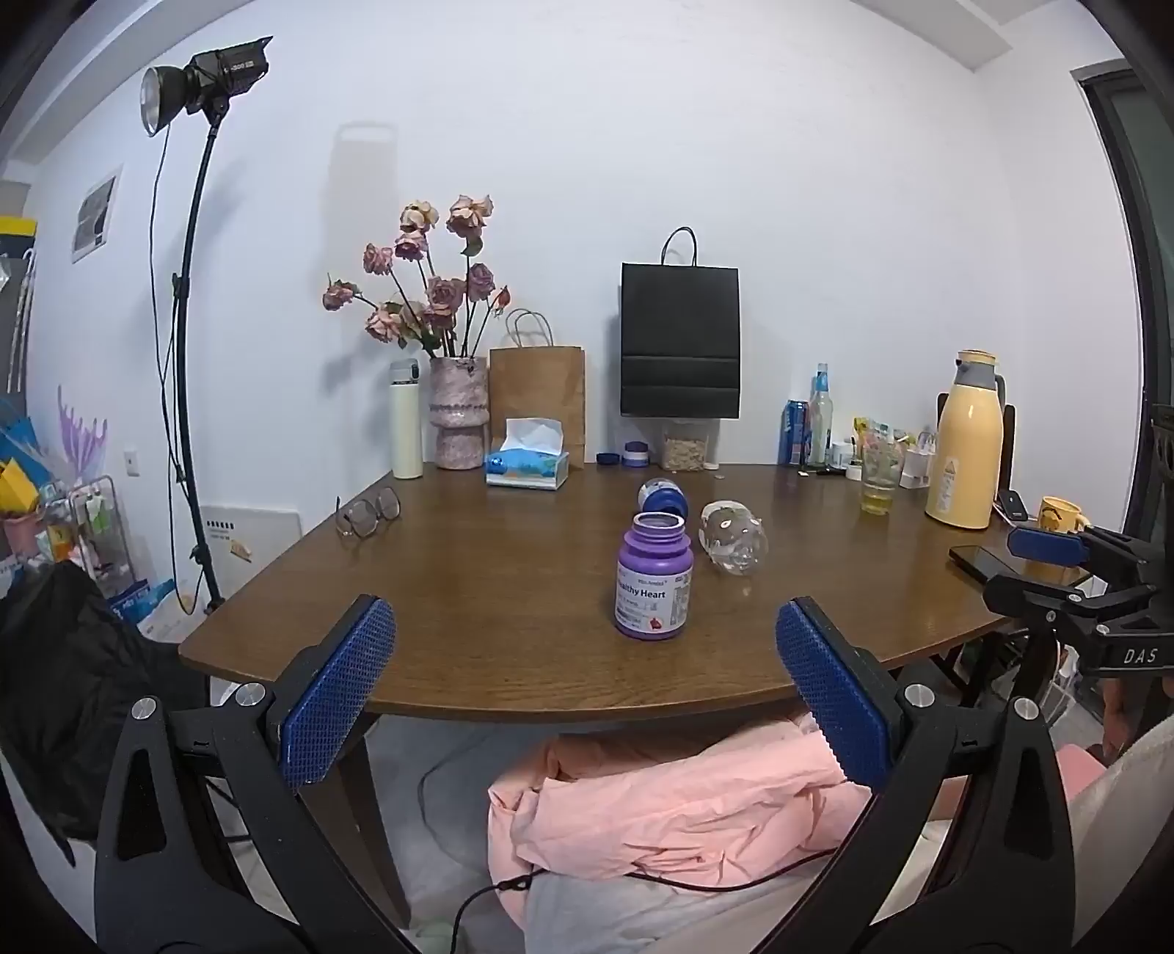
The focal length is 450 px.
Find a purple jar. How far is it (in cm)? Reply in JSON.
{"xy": [654, 574], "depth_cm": 34.5}
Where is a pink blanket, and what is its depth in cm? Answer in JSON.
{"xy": [735, 809], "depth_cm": 24.2}
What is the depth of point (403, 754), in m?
0.94
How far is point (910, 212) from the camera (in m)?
0.95
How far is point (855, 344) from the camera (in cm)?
103.2
